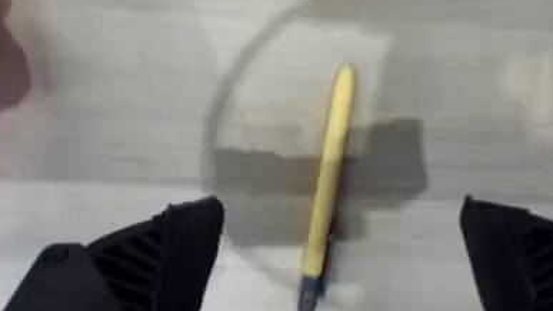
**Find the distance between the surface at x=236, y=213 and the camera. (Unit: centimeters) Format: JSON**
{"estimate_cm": 29.3}

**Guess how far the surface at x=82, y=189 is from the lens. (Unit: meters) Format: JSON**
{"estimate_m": 0.300}

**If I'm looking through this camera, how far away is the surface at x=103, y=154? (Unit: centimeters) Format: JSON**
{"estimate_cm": 29.4}

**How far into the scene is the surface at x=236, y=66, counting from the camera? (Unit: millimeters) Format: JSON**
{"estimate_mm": 277}

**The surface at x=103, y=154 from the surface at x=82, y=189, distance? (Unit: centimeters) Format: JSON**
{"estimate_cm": 2.4}

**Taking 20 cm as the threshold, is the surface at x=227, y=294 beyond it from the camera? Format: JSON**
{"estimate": true}

